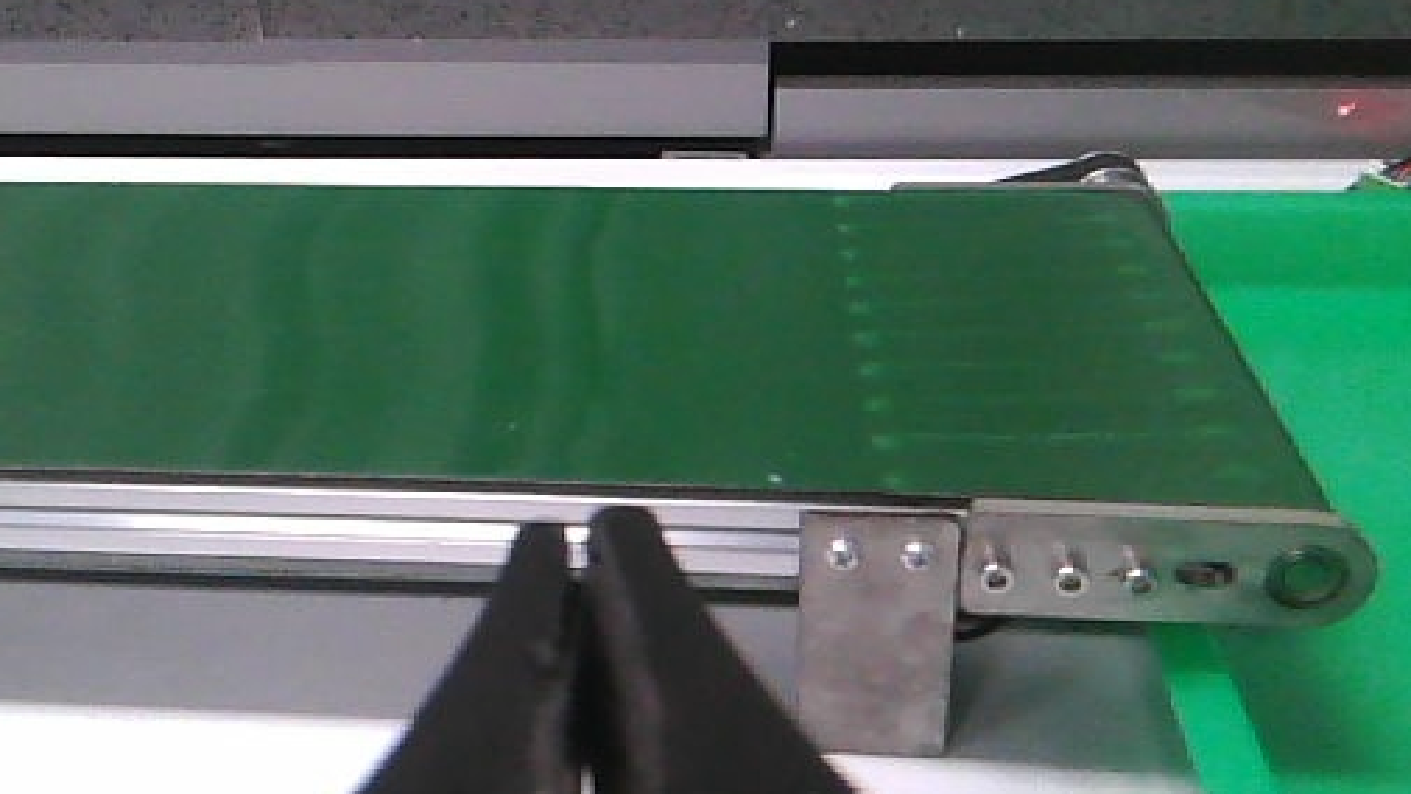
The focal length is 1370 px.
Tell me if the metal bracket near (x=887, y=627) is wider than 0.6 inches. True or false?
true
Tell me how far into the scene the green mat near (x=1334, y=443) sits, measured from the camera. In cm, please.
about 41.6 centimeters
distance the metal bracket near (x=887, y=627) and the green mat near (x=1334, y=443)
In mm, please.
about 195 millimeters
